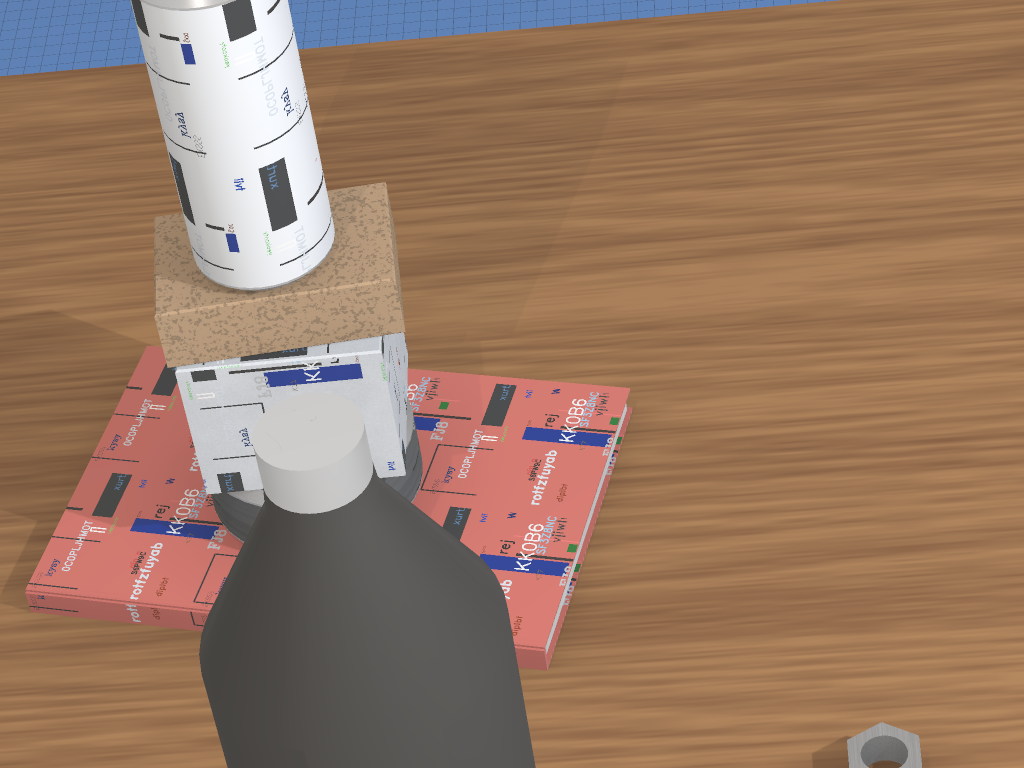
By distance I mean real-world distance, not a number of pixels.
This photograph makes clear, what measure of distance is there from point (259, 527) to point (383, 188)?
35.1 centimetres

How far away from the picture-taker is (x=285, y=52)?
41.91 inches

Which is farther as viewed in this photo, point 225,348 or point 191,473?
point 191,473

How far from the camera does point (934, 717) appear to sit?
1116mm

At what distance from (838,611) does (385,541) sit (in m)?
0.377

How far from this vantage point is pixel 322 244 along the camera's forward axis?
112.1cm

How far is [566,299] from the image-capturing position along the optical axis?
1.312 m

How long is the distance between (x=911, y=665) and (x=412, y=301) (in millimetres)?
302

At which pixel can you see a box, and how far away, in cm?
[291, 310], 112.4 cm

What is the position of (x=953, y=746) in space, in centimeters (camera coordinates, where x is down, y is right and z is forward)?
(13.1, 15.9, 110.5)

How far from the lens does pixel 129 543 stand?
1216 mm

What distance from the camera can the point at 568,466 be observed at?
121.9 centimetres

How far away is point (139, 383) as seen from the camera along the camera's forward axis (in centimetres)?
128.6

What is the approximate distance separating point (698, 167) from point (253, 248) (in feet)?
1.054

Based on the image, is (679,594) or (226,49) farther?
(679,594)

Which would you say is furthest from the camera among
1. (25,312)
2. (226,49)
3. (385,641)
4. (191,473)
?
(25,312)

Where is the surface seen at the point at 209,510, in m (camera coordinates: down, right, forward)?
(0.051, -0.121, 1.224)

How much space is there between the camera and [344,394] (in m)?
1.145
